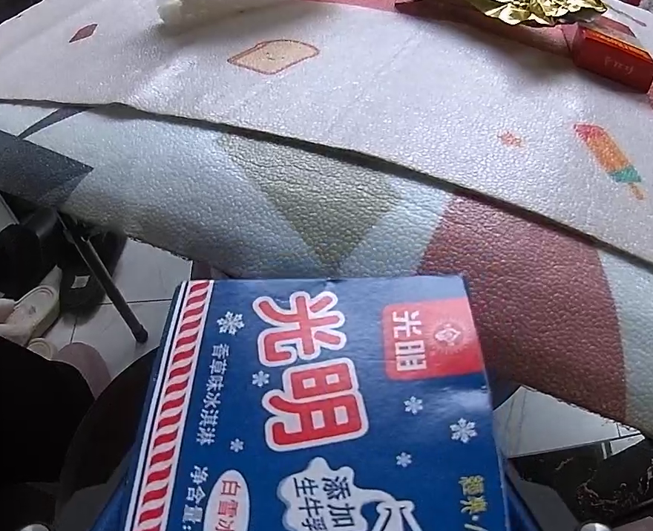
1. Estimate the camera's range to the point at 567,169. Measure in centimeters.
17.7 cm
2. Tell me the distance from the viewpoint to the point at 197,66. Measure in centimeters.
24.0 cm
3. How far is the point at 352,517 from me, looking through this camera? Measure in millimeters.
74 mm
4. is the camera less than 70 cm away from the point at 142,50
yes
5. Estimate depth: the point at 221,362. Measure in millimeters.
102 mm
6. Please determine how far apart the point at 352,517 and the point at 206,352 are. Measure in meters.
0.051 m
